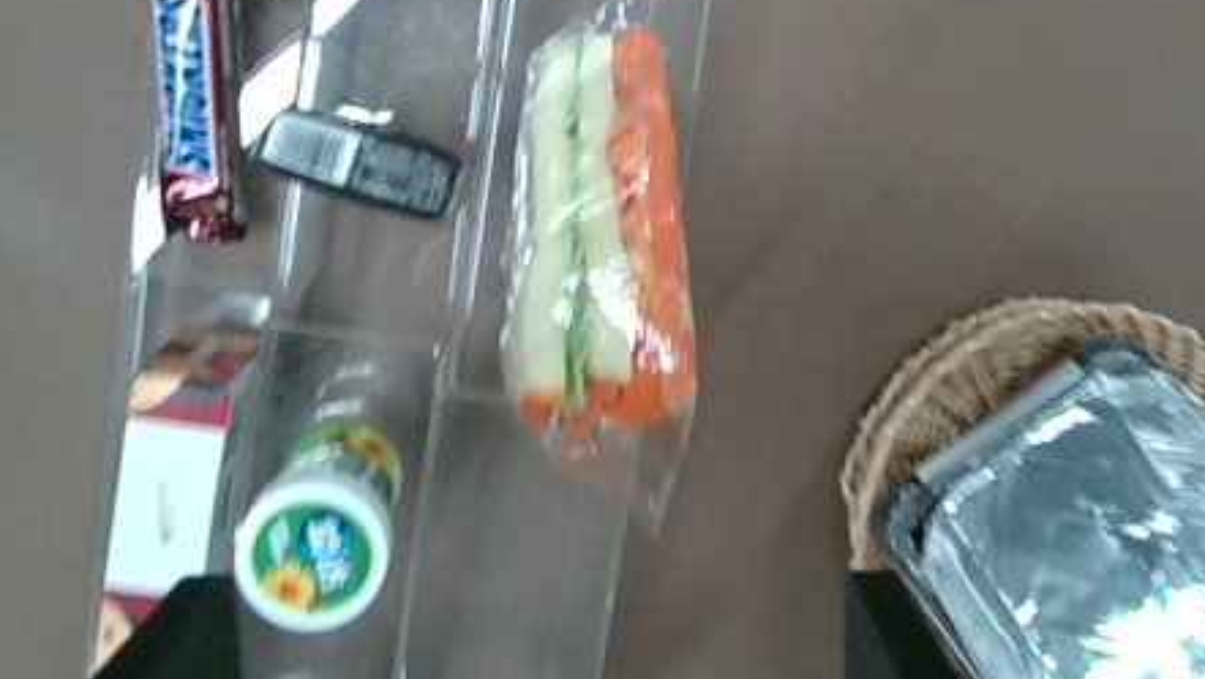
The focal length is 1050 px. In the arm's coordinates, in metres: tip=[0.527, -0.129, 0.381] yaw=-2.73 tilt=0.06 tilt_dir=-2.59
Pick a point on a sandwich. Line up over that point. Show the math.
Sandwich: pixel (601, 235)
Where the gripper would land: (555, 352)
Error right in the picture ≈ 0.015 m
Error up in the picture ≈ 0.029 m
Picture right, in the arm's axes = (cos(yaw), sin(yaw)) = (cos(-2.73), sin(-2.73)) = (-0.916, -0.400)
Picture up, in the arm's axes = (-sin(yaw), cos(yaw)) = (0.400, -0.916)
Move = error right · picture right + error up · picture up = 0.015 · (-0.916, -0.400) + 0.029 · (0.400, -0.916) = (-0.002, -0.033) m
Target = tip + move = (0.527, -0.129) + (-0.002, -0.033) = (0.525, -0.162) m
Distance to move = √((-0.002)² + (-0.033)²) = 0.033 m
Already lined up (within 0.02 m)? 0.033 ≥ 0.02, so no
